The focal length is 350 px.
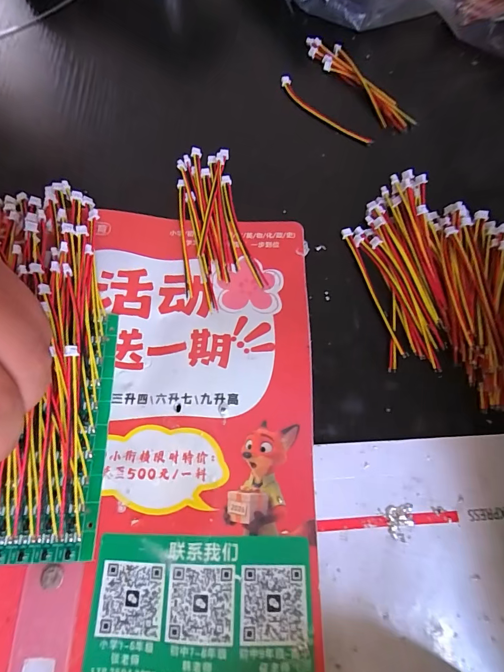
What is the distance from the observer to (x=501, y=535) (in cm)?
14.3

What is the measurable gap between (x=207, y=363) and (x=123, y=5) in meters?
0.38

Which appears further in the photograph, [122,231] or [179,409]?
[122,231]

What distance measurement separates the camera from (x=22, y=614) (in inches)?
5.03

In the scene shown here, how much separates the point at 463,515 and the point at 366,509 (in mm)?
40

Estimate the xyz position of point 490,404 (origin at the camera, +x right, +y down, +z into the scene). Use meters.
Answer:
(0.108, 0.031, 0.159)

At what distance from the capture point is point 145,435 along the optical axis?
0.493ft

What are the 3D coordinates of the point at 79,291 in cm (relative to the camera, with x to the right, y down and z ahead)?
(-7.9, -2.0, 16.1)

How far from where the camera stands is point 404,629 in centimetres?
13.1

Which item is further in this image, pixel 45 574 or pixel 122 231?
pixel 122 231

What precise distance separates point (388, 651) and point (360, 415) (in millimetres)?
85

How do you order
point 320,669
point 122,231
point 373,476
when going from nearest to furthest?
1. point 320,669
2. point 373,476
3. point 122,231

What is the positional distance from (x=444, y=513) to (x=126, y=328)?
0.524ft

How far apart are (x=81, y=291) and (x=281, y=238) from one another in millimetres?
102

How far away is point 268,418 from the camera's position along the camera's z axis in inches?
5.94

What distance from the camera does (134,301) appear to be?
6.69 inches

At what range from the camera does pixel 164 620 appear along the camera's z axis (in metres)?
0.13

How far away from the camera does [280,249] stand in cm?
18.3

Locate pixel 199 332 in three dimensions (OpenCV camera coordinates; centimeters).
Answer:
(-2.4, -0.2, 16.3)

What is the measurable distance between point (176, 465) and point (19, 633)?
7.7cm

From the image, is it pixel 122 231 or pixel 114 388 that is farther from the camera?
pixel 122 231

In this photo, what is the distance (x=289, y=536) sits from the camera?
0.14m

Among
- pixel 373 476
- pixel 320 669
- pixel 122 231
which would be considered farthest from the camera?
pixel 122 231
